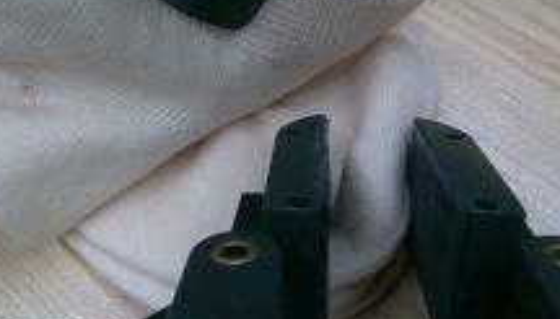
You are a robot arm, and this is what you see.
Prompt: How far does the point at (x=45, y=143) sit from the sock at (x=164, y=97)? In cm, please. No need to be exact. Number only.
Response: 2

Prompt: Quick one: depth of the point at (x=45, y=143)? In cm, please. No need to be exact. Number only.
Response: 10

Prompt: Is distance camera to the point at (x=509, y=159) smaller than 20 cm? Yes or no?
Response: Yes.

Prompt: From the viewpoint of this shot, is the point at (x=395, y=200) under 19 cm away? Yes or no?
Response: Yes.

